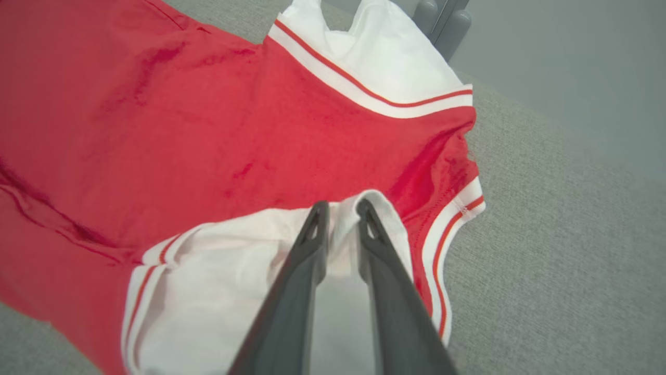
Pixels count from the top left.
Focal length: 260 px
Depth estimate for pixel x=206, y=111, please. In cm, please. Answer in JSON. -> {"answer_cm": 17.1}
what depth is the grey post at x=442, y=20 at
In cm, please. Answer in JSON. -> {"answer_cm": 41.5}
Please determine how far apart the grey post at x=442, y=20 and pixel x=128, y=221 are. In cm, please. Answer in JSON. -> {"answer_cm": 50.2}
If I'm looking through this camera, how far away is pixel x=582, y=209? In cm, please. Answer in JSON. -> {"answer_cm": 17.6}
